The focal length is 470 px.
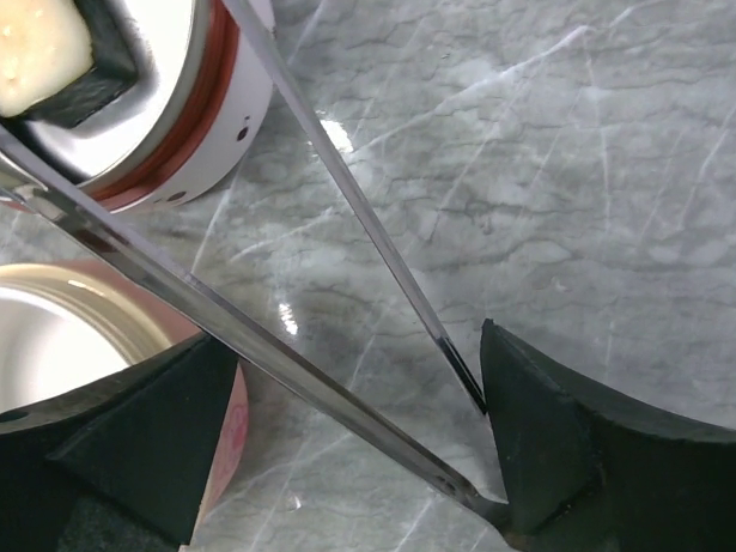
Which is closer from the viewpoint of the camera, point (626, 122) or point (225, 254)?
point (626, 122)

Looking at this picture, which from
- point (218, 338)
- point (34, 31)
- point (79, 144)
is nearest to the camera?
point (218, 338)

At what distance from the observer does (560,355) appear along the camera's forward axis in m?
0.170

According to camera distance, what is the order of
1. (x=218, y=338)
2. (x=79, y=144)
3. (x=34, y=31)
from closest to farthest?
(x=218, y=338), (x=34, y=31), (x=79, y=144)

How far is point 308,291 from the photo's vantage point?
18.1 centimetres

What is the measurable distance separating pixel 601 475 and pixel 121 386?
0.086 m

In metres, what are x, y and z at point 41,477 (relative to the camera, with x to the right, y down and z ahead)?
(-0.044, 0.027, 0.063)

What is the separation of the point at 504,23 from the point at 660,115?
0.199 ft

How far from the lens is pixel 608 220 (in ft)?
0.530

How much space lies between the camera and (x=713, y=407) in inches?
6.46

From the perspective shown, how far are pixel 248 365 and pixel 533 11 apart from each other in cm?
16.5

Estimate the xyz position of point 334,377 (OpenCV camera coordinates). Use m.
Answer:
(-0.013, 0.040, 0.184)

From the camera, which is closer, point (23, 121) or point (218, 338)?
point (218, 338)

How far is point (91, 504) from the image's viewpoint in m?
0.074

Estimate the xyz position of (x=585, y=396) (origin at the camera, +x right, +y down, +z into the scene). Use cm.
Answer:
(4.0, 2.2, 8.6)

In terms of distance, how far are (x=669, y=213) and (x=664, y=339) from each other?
0.144ft

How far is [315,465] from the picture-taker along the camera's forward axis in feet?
0.623

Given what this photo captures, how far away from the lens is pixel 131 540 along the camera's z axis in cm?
8.6

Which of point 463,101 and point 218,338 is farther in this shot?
point 463,101

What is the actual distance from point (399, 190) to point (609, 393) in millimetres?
104

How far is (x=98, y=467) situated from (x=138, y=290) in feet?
0.300

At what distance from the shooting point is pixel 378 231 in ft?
0.571

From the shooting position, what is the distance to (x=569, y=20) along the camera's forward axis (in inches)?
6.12
